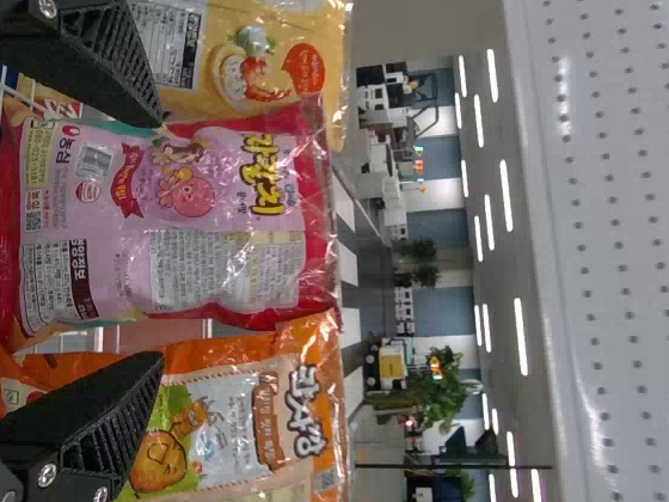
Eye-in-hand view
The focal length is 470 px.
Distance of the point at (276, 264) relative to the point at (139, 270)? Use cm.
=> 8.5
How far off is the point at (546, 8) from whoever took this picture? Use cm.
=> 35.3
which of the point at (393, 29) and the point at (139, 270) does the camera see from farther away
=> point at (393, 29)
